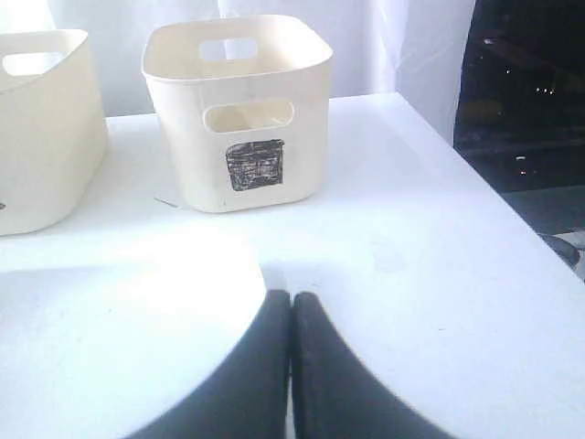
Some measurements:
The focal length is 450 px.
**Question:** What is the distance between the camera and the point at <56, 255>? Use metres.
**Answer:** about 0.421m

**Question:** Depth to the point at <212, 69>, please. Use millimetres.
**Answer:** about 603mm

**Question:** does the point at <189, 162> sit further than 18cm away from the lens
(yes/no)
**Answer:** yes

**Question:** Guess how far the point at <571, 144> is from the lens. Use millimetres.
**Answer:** about 1844mm

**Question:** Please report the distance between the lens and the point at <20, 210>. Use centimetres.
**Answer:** about 43.2cm

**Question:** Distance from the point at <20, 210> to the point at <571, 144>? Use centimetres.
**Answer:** about 199.7cm

